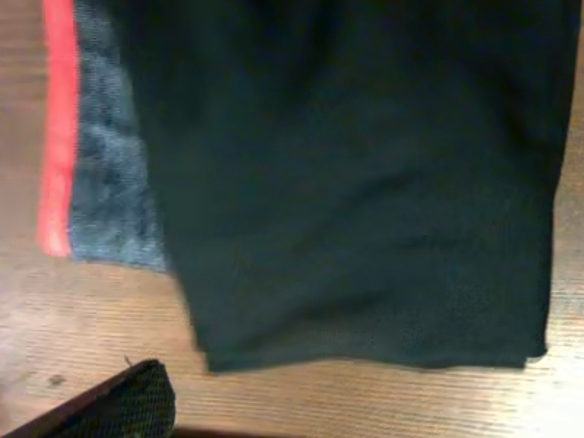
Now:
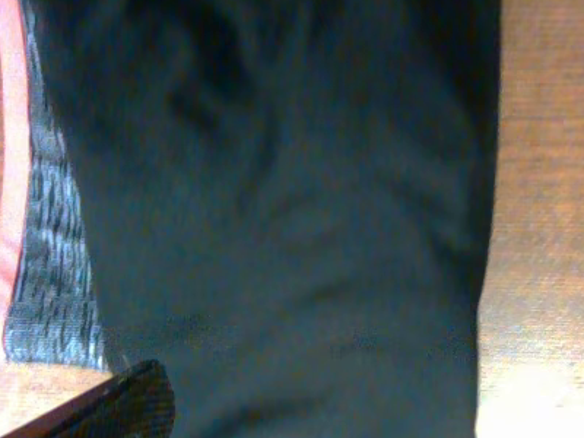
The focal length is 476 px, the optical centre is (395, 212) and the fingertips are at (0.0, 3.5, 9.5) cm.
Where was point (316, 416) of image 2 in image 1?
[378, 317]
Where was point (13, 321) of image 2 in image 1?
[72, 217]
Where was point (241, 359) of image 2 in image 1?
[299, 259]
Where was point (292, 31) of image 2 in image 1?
out of view
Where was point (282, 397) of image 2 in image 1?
[342, 296]
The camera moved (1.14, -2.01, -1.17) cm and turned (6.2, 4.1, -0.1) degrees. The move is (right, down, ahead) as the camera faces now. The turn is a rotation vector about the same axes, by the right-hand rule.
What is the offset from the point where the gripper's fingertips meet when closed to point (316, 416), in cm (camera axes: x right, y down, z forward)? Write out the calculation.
Same point in image 1: (378, 317)
Lens distortion: small
Corrected for the turn = (378, 317) rotated by (-6.2, -4.1, 0.1) degrees = (342, 373)
Shift in y = 373 - 416 = -43 px
Pixels from centre = 373 - 212 = 161 px
Depth = (focal length * move down - pixels from centre * move ahead) / shift = (476 * (-2.01) - 161 * (-1.17)) / (-43) = (-956.76 - (-188.37)) / (-43) = -768.39 / (-43) = 17.9 cm
Right of the camera = (x - centre x) * depth / focal length = (316 - 395) * 17.9 / 476 = -3.0 cm
Down from the camera = (y - centre y) * depth / focal length = (416 - 212) * 17.9 / 476 = 7.7 cm
Offset = (right, down, depth) - fingertips = (-3.0, 7.7, 17.9) - (0.0, 3.5, 9.5) = (-3.0, 4.2, 8.4) cm
Would the fingertips close on that exact spot? no
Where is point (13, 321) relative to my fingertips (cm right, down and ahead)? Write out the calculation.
Same point in image 1: (72, 217)
Lens distortion: small
Corrected for the turn = (72, 217) rotated by (-6.2, -4.1, 0.1) degrees = (17, 270)
Shift in y = 270 - 321 = -51 px
Pixels from centre = 270 - 212 = 58 px
Depth = (focal length * move down - pixels from centre * move ahead) / shift = (476 * (-2.01) - 58 * (-1.17)) / (-51) = (-956.76 - (-67.86)) / (-51) = -888.9 / (-51) = 17.4 cm
Right of the camera ~ -14.2 cm
Down from the camera ~ 4.0 cm
Offset = (right, down, depth) - fingertips = (-14.2, 4.0, 17.4) - (0.0, 3.5, 9.5) = (-14.2, 0.5, 7.9) cm
Would the fingertips close on that exact spot? no
